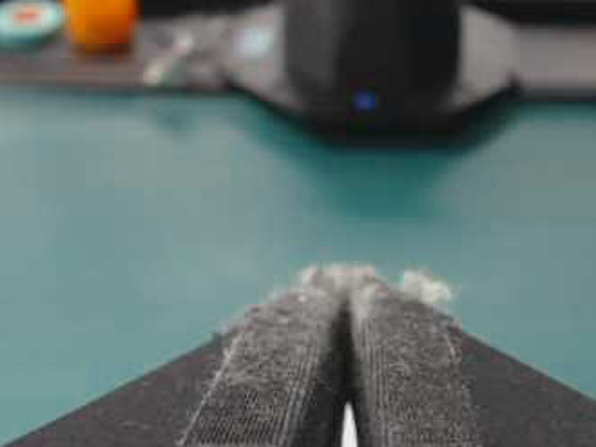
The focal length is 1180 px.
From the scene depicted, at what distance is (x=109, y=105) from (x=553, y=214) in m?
0.338

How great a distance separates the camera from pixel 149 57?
0.949 m

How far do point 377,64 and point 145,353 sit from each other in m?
0.323

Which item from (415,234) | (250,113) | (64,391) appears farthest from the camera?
(250,113)

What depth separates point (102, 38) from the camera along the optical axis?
0.966 metres

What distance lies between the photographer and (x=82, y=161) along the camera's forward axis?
0.797m

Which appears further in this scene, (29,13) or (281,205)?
(29,13)

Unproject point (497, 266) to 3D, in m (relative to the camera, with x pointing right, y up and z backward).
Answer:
(0.116, -0.025, -0.678)

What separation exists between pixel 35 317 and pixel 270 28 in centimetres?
40.6

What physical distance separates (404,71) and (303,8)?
0.085 meters

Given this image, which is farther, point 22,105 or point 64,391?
point 22,105

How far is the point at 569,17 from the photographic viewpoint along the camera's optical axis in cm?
102.0

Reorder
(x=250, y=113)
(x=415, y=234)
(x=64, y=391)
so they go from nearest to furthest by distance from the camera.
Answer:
1. (x=64, y=391)
2. (x=415, y=234)
3. (x=250, y=113)

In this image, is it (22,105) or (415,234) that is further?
(22,105)

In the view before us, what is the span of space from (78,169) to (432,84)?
0.261 m

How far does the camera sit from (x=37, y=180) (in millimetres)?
775

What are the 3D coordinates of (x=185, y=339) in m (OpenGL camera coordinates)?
(-0.059, -0.061, -0.620)

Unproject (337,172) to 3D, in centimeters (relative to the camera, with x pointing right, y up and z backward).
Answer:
(2.6, 3.4, -78.0)

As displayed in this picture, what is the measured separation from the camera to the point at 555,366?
1.959 feet

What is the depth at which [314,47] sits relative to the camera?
85.2cm

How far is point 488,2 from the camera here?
103.9cm

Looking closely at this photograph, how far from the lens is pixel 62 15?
100.3 cm

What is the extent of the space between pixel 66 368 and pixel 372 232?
0.689 ft
